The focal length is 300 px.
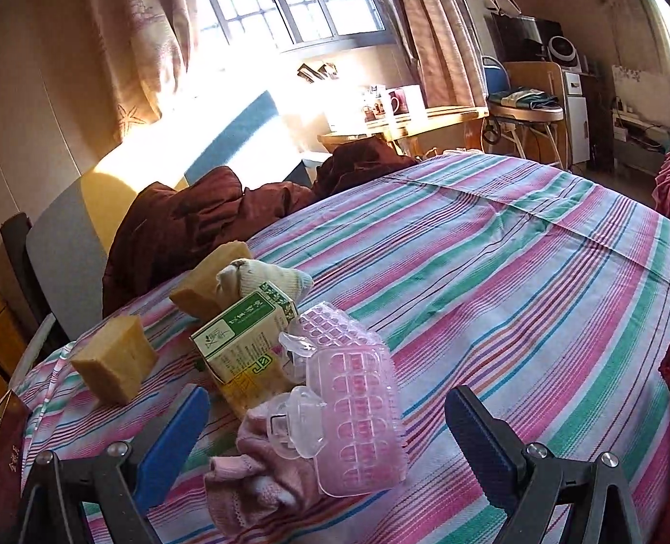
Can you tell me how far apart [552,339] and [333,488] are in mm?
158

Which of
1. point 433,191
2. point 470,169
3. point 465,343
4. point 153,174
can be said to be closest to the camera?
point 465,343

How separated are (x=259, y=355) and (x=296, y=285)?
0.069 m

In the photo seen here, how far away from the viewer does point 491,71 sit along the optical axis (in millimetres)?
1274

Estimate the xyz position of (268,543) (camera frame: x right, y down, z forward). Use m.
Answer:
(-0.031, 0.130, 0.096)

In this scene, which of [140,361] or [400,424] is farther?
[140,361]

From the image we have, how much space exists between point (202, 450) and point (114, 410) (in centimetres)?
14.2

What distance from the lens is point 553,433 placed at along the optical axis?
10.3cm

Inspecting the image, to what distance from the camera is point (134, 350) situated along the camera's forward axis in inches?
9.17

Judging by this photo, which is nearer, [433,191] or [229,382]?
[229,382]

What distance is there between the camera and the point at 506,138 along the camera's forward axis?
1.335 m

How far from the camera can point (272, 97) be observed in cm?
89.8

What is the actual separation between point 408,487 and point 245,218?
419mm

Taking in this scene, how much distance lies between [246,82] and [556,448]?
1181 millimetres

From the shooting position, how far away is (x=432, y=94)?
1.259 meters

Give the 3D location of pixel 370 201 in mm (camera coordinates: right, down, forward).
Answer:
(51, -104, 428)

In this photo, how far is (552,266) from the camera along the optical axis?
20.5 cm

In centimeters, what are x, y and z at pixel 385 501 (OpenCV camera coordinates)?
(2.4, 10.5, 10.6)

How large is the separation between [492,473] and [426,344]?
126 millimetres

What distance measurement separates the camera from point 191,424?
0.284 ft

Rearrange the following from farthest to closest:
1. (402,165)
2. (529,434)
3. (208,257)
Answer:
(402,165), (208,257), (529,434)

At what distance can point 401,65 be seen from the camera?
4.035ft
